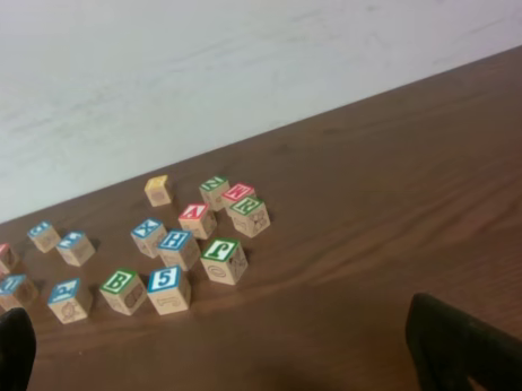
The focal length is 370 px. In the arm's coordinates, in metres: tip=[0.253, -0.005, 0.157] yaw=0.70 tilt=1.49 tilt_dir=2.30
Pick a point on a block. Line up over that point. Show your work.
Block: pixel (122, 289)
Spot straight below the gripper: below the image
Error right in the image ≈ -0.132 m
Error up in the image ≈ 0.193 m
Image right, in the arm's axes = (cos(yaw), sin(yaw)) = (cos(0.70), sin(0.70)) = (0.765, 0.644)
Image up, in the arm's axes = (-sin(yaw), cos(yaw)) = (-0.644, 0.765)
Move = error right * image right + error up * image up = -0.132 * (0.765, 0.644) + 0.193 * (-0.644, 0.765) = (-0.225, 0.063) m
Target = tip + move = (0.253, -0.005) + (-0.225, 0.063) = (0.028, 0.058) m
Length of the move = sqrt((-0.225)^2 + 0.063^2) = 0.234 m
Lined up before moving (within 0.02 m)? 0.234 >= 0.02, so no
